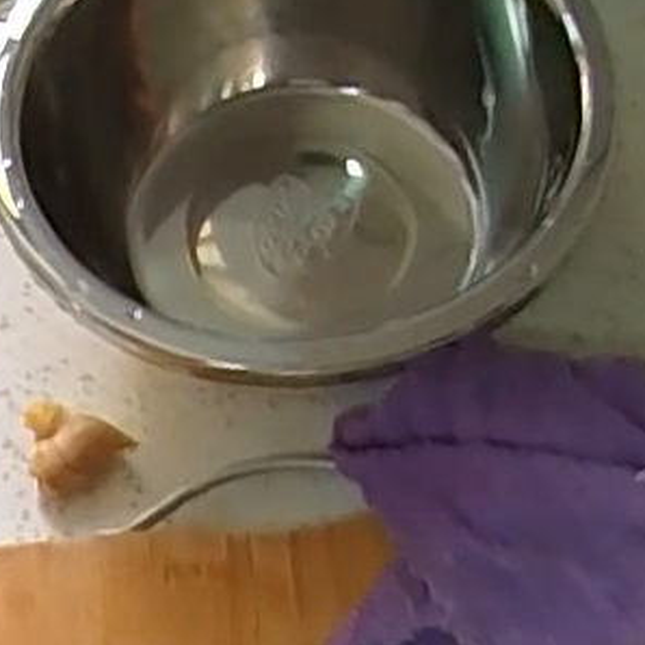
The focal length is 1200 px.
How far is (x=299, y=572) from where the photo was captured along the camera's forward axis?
0.417 meters

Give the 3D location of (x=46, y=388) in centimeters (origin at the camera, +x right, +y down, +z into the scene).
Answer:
(-10.9, 2.6, 47.0)

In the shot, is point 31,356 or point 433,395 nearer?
point 433,395

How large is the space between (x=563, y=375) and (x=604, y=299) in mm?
78

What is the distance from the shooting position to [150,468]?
453mm

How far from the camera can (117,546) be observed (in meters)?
0.421

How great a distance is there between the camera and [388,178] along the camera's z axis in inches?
20.59

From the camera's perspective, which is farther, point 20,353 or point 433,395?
point 20,353

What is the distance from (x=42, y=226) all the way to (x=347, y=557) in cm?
15.4

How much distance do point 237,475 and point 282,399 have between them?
0.035 metres

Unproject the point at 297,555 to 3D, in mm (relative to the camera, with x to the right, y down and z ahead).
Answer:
(-9, 80, 421)

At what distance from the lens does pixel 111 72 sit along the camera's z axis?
17.96 inches

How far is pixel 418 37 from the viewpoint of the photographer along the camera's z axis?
51.1cm

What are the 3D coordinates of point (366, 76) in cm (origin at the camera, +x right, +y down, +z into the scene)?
(2.0, -10.9, 53.3)

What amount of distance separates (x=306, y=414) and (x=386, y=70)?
0.166 meters

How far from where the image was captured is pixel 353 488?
0.438 metres

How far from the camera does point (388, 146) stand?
0.518 meters

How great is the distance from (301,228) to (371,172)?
43mm

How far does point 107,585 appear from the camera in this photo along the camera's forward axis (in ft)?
1.357

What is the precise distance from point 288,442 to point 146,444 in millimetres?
54
